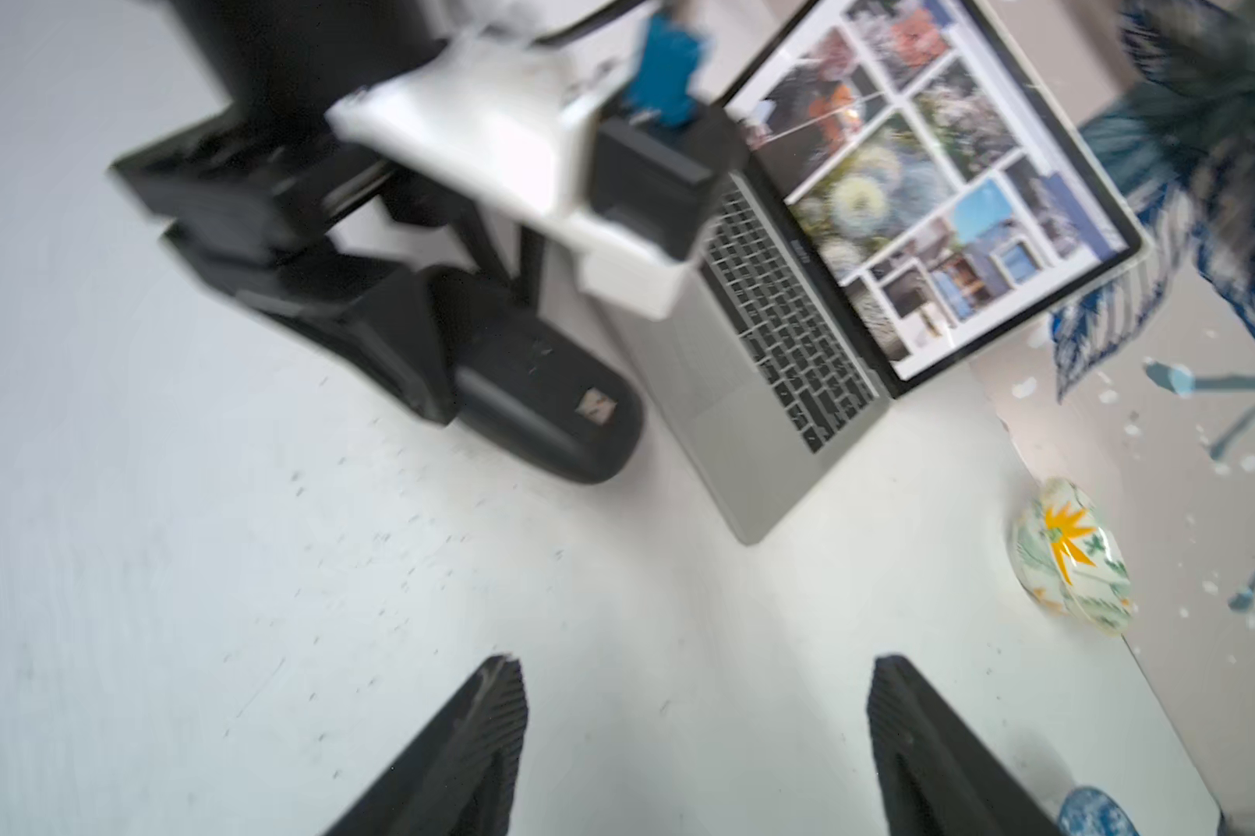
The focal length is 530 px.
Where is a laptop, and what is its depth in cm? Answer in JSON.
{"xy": [923, 209], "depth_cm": 42.7}
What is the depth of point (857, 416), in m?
0.444
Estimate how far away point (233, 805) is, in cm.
18.1
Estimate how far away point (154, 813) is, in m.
0.171
